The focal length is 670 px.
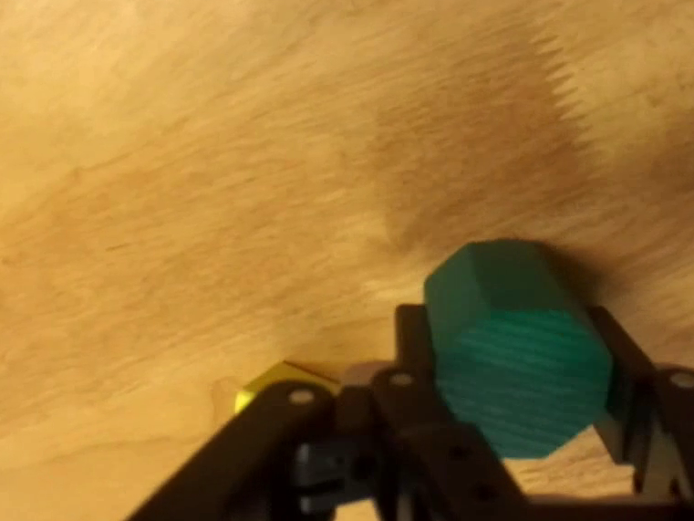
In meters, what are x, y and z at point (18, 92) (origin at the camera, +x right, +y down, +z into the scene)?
(-0.104, -0.053, 0.218)

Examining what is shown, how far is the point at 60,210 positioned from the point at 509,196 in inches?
5.88

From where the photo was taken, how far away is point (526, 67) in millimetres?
157

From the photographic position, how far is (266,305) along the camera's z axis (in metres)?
0.210

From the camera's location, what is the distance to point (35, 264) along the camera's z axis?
0.795 feet

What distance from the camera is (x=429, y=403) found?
116 millimetres

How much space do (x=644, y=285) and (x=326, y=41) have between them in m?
0.101

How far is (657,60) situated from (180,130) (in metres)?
0.130

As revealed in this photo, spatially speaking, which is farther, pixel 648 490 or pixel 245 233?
pixel 245 233

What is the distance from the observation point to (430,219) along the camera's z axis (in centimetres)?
17.9

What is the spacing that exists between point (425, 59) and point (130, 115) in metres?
0.093

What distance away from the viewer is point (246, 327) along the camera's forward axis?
21.6cm

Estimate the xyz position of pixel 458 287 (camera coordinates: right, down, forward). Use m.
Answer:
(0.026, 0.006, 0.156)

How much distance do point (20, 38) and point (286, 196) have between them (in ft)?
0.319

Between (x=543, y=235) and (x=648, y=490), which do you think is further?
(x=543, y=235)

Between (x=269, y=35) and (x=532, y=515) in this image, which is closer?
(x=532, y=515)

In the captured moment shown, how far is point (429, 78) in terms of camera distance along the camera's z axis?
167 millimetres

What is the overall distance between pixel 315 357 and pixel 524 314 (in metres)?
0.090

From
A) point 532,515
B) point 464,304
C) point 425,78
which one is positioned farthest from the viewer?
point 425,78

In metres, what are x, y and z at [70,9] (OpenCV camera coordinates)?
(-0.080, -0.073, 0.200)

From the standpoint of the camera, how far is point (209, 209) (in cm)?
20.6

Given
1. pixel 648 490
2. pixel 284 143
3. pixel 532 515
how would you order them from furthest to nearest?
pixel 284 143 > pixel 648 490 > pixel 532 515

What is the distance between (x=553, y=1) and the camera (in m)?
0.150
